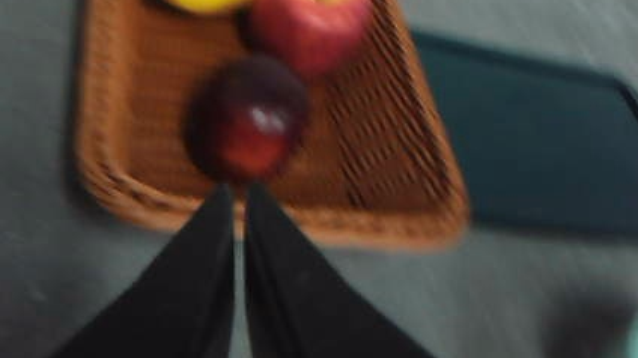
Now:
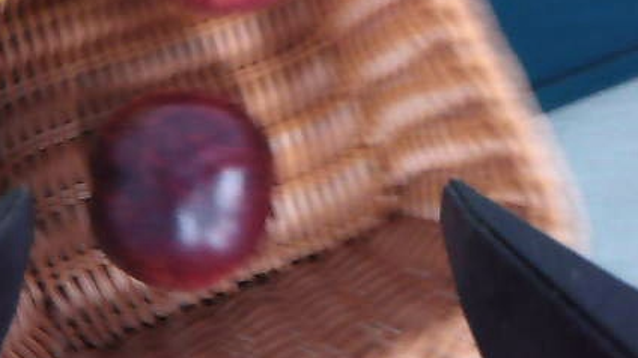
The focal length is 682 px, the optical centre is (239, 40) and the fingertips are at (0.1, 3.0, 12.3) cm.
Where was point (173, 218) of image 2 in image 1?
[251, 109]
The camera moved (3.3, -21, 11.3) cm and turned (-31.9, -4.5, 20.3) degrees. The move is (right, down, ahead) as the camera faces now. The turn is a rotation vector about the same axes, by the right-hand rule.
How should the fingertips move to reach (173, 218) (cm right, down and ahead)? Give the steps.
Match in image 1: (251, 109)
Lens distortion: small
With the camera's turn undone = (251, 109) rotated by (31.9, 4.5, -20.3) degrees = (262, -307)
Shift in y = -307 - 218 = -525 px
Pixels from centre = -307 - 40 = -347 px
Depth = (focal length · move down - pixels from centre · move ahead) / shift = (682 · (-21) - (-347) · 11.3) / (-525) = (-14322 - (-3921.1)) / (-525) = -10400.9 / (-525) = 19.8 cm
Right of the camera = (x - centre x) · depth / focal length = (173 - 239) · 19.8 / 682 = -1.9 cm
Down from the camera = (y - centre y) · depth / focal length = (218 - 40) · 19.8 / 682 = 5.2 cm
Offset = (right, down, depth) - fingertips = (-1.9, 5.2, 19.8) - (0.1, 3.0, 12.3) = (-2.0, 2.2, 7.5) cm
Between the fingers? no
